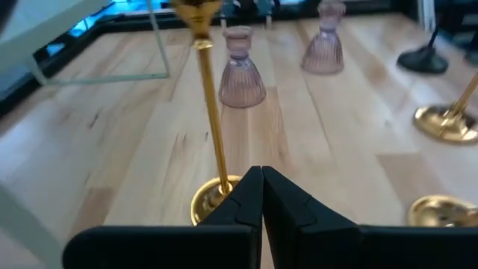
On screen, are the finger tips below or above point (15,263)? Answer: In the photo, the finger tips are above point (15,263).
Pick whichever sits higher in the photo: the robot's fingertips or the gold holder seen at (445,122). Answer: The gold holder seen at (445,122) is higher in the photo.
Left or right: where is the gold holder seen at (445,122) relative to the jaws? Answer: That's right.
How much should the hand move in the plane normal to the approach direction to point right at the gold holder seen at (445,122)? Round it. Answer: Move the gripper 22 cm right and 2 cm down.
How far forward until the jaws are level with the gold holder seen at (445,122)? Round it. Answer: Roughly 17 cm.
